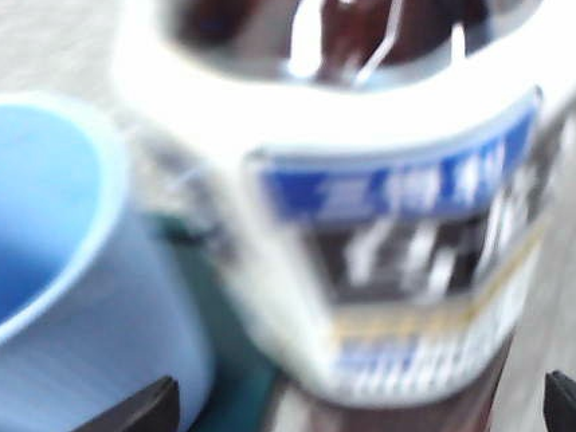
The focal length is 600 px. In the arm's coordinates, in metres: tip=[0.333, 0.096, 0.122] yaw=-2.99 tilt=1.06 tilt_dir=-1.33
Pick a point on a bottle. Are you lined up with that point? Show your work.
Bottle: at (369, 86)
Where the gripper would land if lowered vertically: (366, 394)
Gap right in the picture ≈ 0.012 m
Gap up in the picture ≈ -0.004 m
Picture right, in the arm's axes = (cos(yaw), sin(yaw)) = (cos(-2.99), sin(-2.99)) = (-0.989, -0.151)
Picture up, in the arm's axes = (-sin(yaw), cos(yaw)) = (0.151, -0.989)
Move = gap right × picture right + gap up × picture up = 0.012 × (-0.989, -0.151) + (-0.004) × (0.151, -0.989) = (-0.012, 0.002) m
New position = tip + move = (0.333, 0.096) + (-0.012, 0.002) = (0.321, 0.098) m
Distance to move = √((-0.012)² + 0.002²) = 0.012 m
Lined up (within 0.02 m)? 0.012 < 0.02, so yes
